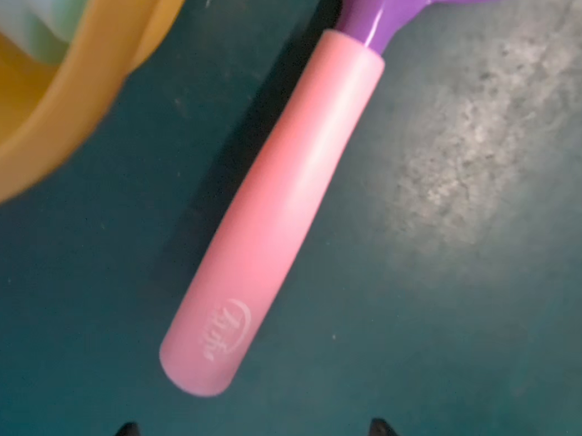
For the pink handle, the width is 2 centimetres.
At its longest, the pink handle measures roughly 10 centimetres.
